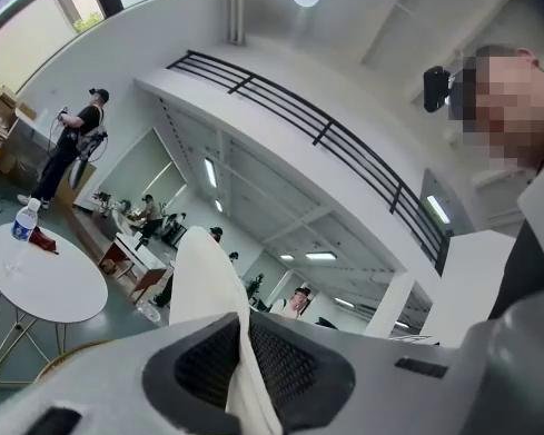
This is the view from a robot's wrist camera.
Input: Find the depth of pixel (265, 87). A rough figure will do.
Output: About 239cm
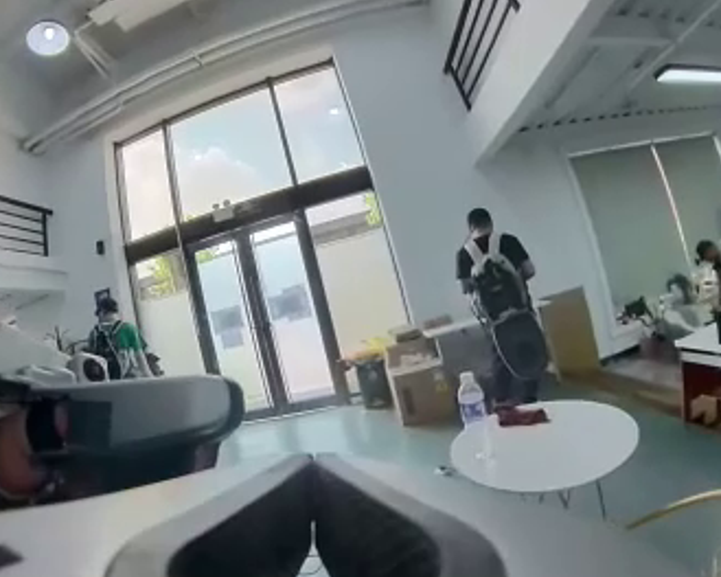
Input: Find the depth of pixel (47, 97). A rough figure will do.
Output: About 330cm
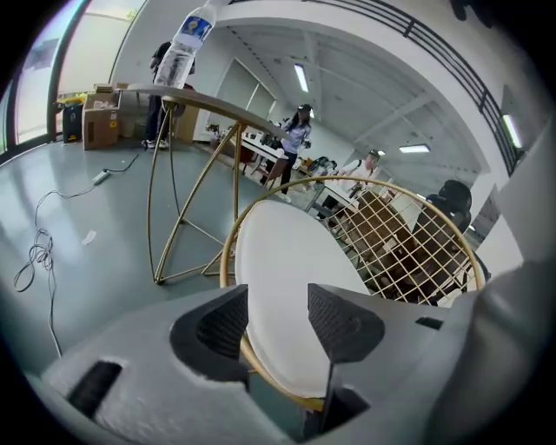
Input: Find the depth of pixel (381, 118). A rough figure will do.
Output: About 220cm
